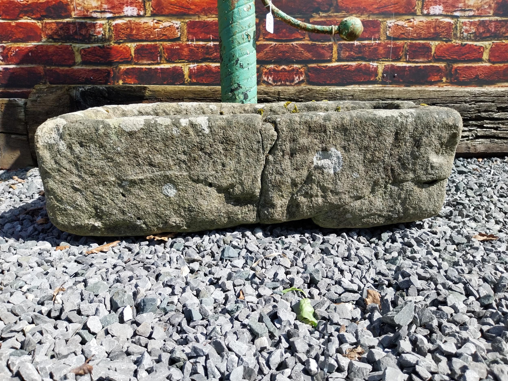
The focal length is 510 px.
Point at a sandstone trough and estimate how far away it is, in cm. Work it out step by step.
Pixel: (246, 165)
Edge pixels: (41, 171), (453, 156)
Span in pixels = sqrt((453 - 41)^2 + (171 - 156)^2) = 412 px
Real span ≈ 88.0 cm
Depth = focal length * real span / span in pixels = 510 * 88.0 / 412 = 108.9 cm
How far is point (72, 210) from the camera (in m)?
1.062
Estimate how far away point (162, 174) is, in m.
1.059
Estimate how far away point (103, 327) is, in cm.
86.1
